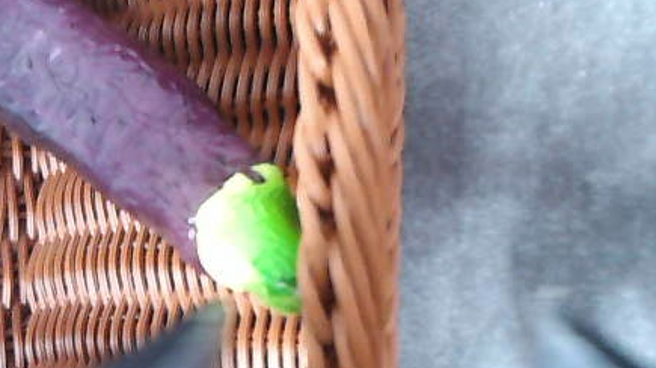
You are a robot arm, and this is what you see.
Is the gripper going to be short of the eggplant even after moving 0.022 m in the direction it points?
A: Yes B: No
A

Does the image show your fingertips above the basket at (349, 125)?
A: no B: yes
A

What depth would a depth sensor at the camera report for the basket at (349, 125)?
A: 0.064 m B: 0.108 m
B

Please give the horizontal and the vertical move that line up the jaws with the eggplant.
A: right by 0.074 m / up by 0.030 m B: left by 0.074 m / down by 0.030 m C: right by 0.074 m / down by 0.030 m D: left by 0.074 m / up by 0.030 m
D

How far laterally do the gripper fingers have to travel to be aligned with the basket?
Left by 0.007 m

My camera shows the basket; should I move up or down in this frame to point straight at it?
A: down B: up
B

